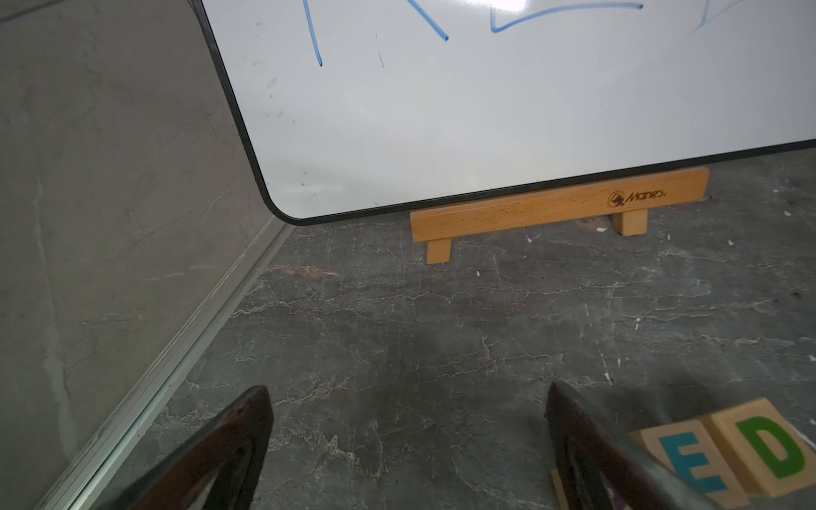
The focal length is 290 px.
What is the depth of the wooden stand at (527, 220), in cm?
18.7
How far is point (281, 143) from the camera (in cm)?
18.7
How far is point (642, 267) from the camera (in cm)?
21.3
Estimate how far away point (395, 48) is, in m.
0.17
